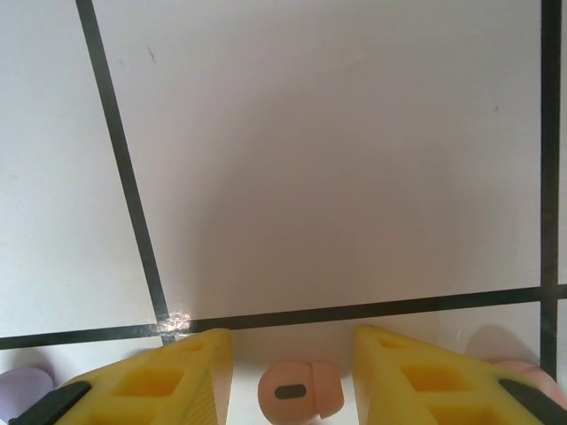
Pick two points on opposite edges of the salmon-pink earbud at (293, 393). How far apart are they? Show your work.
True span ≈ 2.1 cm
Opposite edges: (258, 393), (342, 393)
Span in the image = 342 - 258 = 84 px
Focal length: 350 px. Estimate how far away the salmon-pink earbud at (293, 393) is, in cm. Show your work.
Depth = focal length · true span / span in the image = 350 · 2.1 / 84 = 8.8 cm
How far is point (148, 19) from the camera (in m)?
0.079
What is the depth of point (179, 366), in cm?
7.0
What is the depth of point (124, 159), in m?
0.088
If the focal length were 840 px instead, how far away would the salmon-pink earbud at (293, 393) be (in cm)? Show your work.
Depth = focal length · true span / span in the image = 840 · 2.1 / 84 = 21.0 cm
